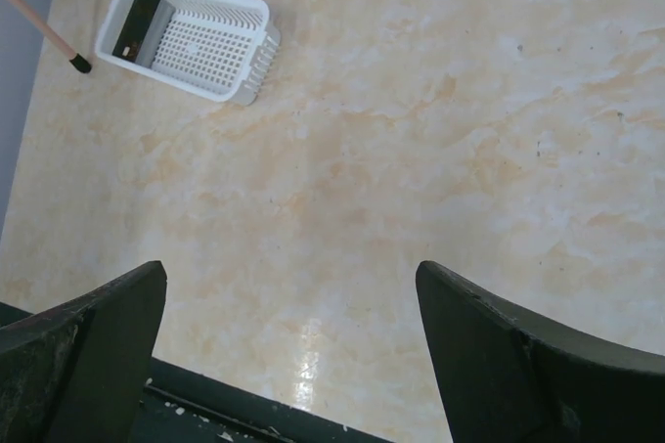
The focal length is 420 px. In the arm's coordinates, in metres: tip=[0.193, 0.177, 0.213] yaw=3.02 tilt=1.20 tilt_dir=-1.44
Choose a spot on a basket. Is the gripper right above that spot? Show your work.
Basket: at (222, 37)
Spot straight below the gripper: (435, 297)
Gap right in the image ≈ -0.209 m
Gap up in the image ≈ 0.291 m
Image right, in the arm's axes = (cos(yaw), sin(yaw)) = (cos(3.02), sin(3.02)) = (-0.993, 0.121)
Image up, in the arm's axes = (-sin(yaw), cos(yaw)) = (-0.121, -0.993)
Move = gap right * image right + gap up * image up = -0.209 * (-0.993, 0.121) + 0.291 * (-0.121, -0.993) = (0.172, -0.314) m
Goal = tip + move = (0.193, 0.177) + (0.172, -0.314) = (0.365, -0.137) m
Distance to move = sqrt(0.172^2 + (-0.314)^2) = 0.358 m
Lined up (within 0.02 m)? 0.358 >= 0.02, so no
